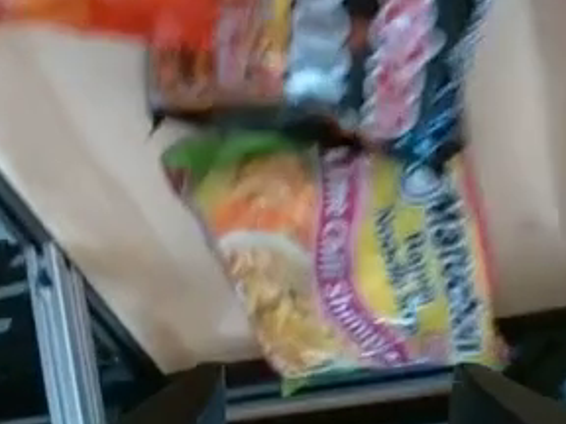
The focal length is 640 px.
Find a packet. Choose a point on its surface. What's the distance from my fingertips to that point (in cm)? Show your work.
Where the fingertips would meet: at (348, 391), depth ≈ 10.9 cm
Packet: at (356, 267), depth ≈ 24.3 cm
Forward = object depth - fingertip depth = 24.3 - 10.9 = 13.4 cm
Right of the fingertips ≈ 1.6 cm
Down from the fingertips ≈ -2.4 cm
Straight-line distance = sqrt(forward^2 + right^2 + down^2) = sqrt(13.4^2 + 1.6^2 + (-2.4)^2) = 13.7 cm
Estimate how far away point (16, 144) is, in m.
0.277
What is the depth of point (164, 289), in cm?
33.0
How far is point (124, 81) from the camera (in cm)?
25.0
